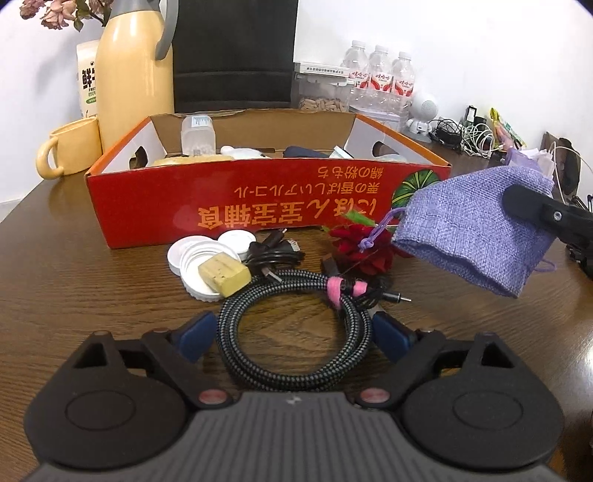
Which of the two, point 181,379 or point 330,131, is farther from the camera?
point 330,131

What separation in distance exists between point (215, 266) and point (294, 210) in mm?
87

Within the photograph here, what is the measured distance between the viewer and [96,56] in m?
0.27

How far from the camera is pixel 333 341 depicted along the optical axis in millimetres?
158

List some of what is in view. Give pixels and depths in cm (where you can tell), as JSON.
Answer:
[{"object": "red cardboard box", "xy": [229, 207], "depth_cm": 20.7}, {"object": "coiled braided cable", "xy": [292, 333]}, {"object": "yellow mug", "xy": [71, 151], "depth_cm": 31.5}, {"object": "yellowish block", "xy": [224, 276], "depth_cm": 15.9}, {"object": "yellow thermos", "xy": [135, 78], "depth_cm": 30.4}, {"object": "bundled black cable", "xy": [274, 254]}]

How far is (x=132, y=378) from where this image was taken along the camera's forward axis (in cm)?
5.9

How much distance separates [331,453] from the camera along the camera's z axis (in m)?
0.04

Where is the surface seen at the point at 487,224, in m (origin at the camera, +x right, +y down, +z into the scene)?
(0.111, -0.014, 0.132)

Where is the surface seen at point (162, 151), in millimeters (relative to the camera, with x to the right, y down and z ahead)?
(-195, -142, 359)

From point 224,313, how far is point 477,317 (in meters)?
0.18

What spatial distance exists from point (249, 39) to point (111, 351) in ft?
1.80

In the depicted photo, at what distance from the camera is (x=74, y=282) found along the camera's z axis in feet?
0.56

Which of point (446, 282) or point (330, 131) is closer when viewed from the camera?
point (446, 282)

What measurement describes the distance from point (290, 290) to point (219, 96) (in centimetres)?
45.7

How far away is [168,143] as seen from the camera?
0.36 m

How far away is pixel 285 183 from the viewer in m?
0.21

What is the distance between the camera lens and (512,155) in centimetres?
49.6

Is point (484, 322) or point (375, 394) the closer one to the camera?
point (375, 394)
